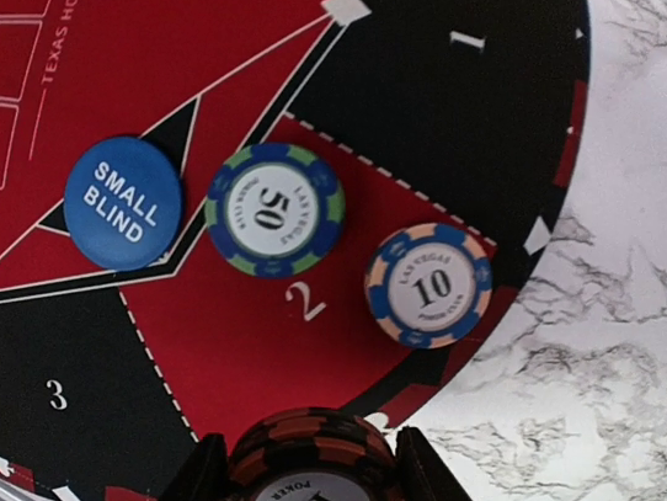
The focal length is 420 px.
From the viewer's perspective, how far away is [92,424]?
15.0 centimetres

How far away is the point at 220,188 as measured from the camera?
0.120 meters

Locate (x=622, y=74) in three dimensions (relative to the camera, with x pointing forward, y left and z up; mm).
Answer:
(143, -125, 73)

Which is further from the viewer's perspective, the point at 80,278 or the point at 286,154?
the point at 80,278

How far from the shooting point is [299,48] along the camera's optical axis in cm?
13.5

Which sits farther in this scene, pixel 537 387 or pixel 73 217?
pixel 537 387

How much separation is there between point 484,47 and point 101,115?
0.143 m

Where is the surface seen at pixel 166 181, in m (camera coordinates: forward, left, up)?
(0.136, 0.057, 0.023)

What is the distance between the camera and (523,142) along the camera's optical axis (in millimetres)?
142

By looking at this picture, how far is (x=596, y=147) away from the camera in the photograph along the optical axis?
0.478 feet

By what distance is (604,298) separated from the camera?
154mm

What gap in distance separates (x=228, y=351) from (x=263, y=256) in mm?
46

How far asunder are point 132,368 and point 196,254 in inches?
2.11

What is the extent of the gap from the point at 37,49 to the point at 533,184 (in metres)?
0.203

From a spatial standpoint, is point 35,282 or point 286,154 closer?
point 286,154

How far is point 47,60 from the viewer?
0.131 metres

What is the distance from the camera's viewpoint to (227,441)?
0.499 ft

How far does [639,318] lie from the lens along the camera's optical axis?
0.156m

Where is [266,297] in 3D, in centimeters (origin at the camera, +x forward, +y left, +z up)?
(14.5, 2.3, -1.6)

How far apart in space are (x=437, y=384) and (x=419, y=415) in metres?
0.016

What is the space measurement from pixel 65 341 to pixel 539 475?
0.706ft
